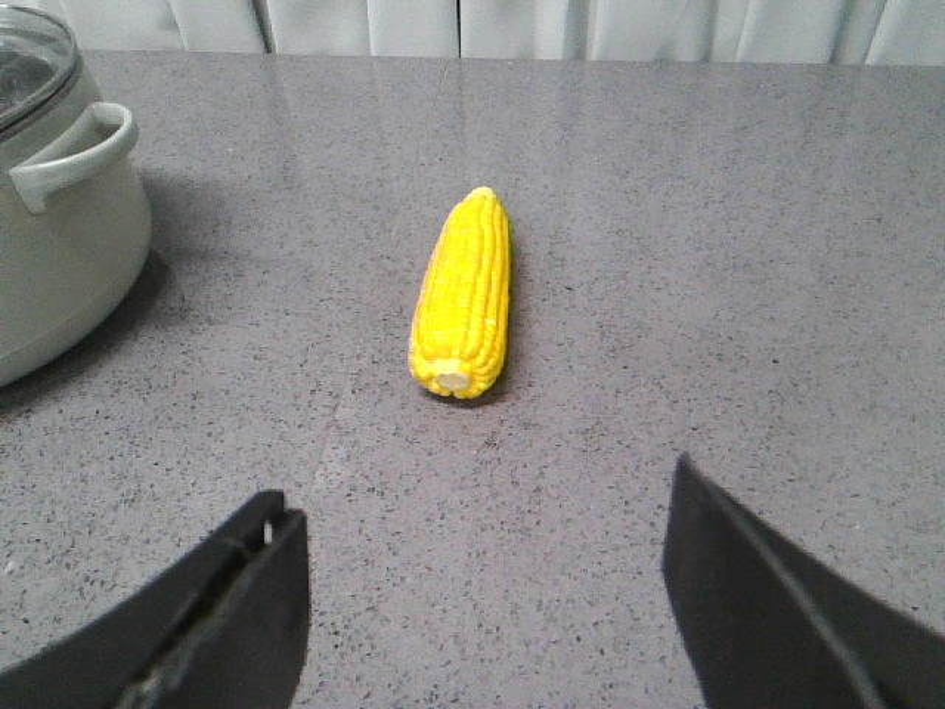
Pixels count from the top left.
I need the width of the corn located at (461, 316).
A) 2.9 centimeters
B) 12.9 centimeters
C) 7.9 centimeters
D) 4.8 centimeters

D

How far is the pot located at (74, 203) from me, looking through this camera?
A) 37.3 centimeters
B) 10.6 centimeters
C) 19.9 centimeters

A

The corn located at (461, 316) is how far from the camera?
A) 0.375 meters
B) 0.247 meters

A

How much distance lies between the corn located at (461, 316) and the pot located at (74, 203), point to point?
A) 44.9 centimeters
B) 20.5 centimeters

B

